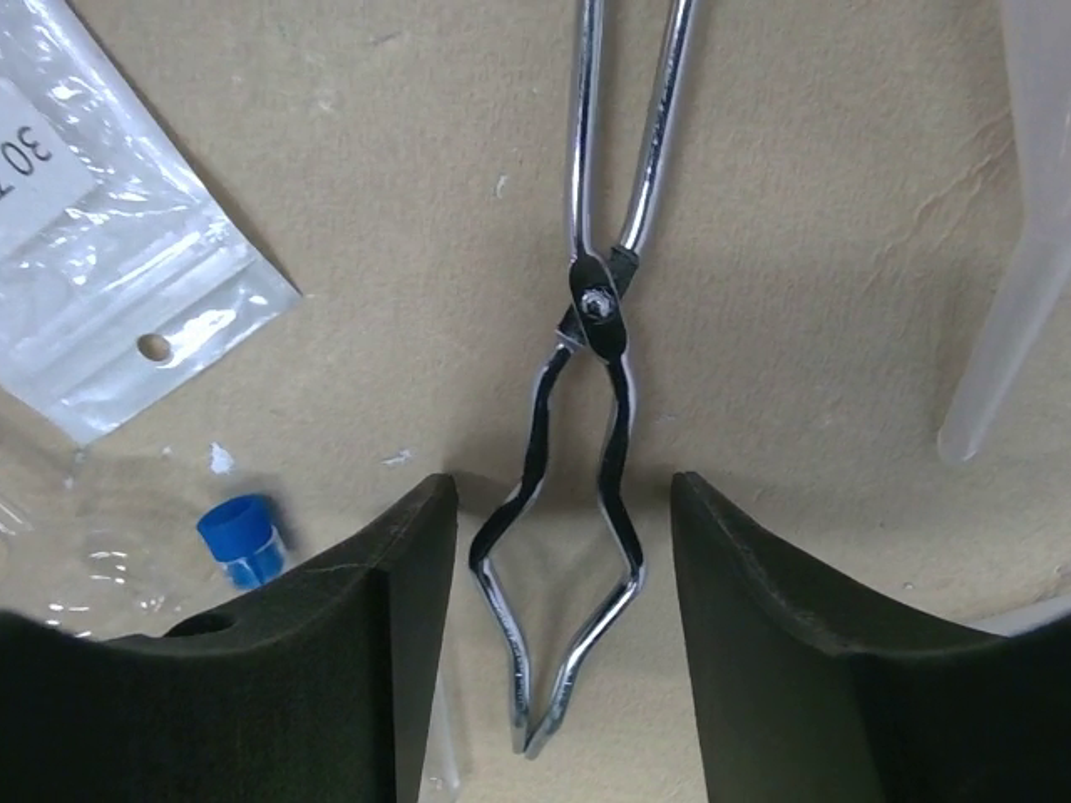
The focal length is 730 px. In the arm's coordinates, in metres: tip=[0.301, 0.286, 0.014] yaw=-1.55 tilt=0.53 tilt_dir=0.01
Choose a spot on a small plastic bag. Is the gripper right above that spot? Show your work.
Small plastic bag: at (52, 230)
Going straight down, the gripper lands at: (562, 481)
Gap right in the image: about -0.089 m
Gap up in the image: about 0.053 m
Image right, in the arm's axes = (cos(yaw), sin(yaw)) = (cos(-1.55), sin(-1.55)) = (0.021, -1.000)
Image up, in the arm's axes = (-sin(yaw), cos(yaw)) = (1.000, 0.021)
Move = gap right * image right + gap up * image up = -0.089 * (0.021, -1.000) + 0.053 * (1.000, 0.021) = (0.051, 0.090) m
New position = tip + move = (0.301, 0.286) + (0.051, 0.090) = (0.352, 0.376) m
Distance to move = sqrt(0.051^2 + 0.090^2) = 0.103 m
Lined up (within 0.02 m)? 0.103 >= 0.02, so no
